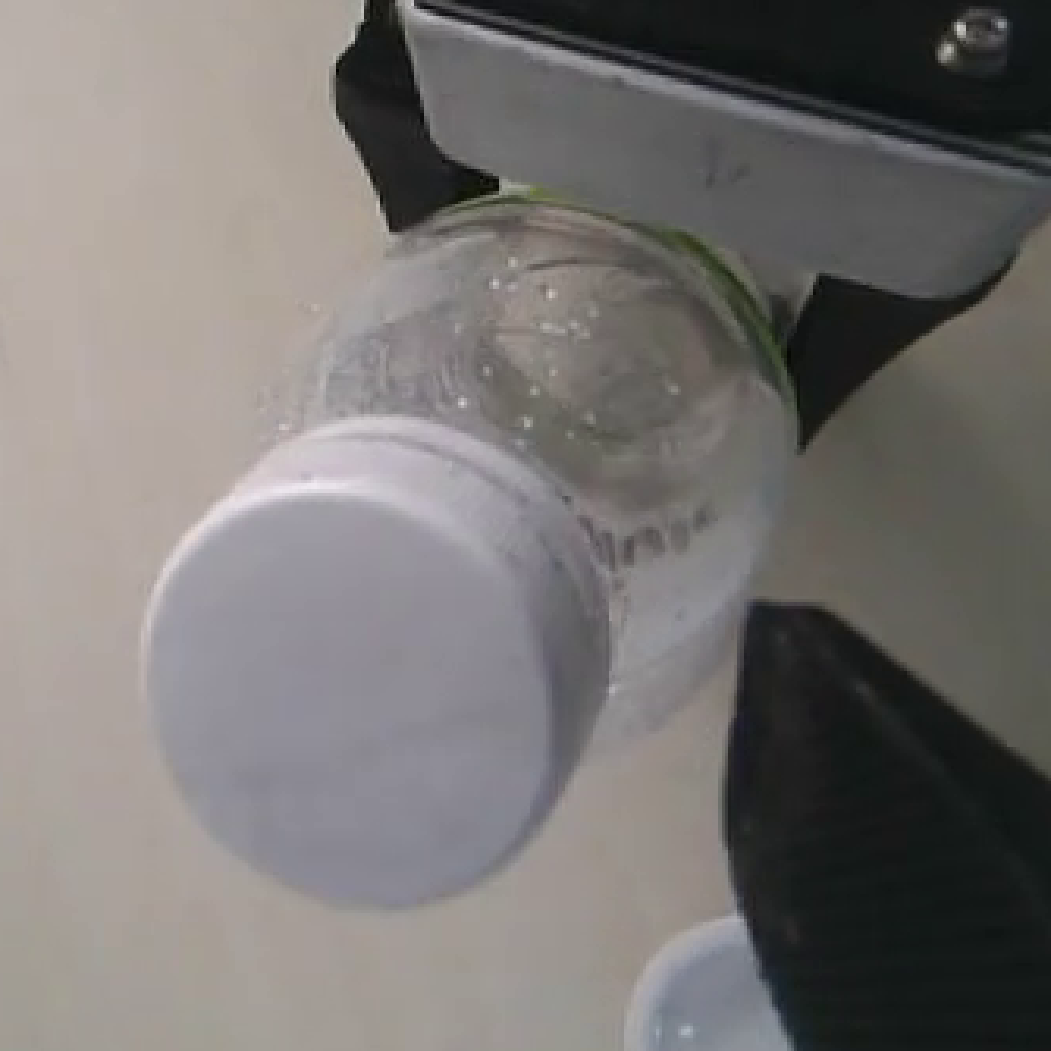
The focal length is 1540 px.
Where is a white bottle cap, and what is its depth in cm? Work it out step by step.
Pixel: (374, 660)
Edge pixels: (267, 873), (482, 444)
Size in pixels = sqrt((482 - 267)^2 + (873 - 444)^2) = 480 px
True size ≈ 4.2 cm
Depth = focal length * true size / size in pixels = 1540 * 4.2 / 480 = 13.5 cm
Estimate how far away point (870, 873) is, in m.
0.094
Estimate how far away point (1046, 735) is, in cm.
30.7
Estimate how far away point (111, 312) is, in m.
0.448
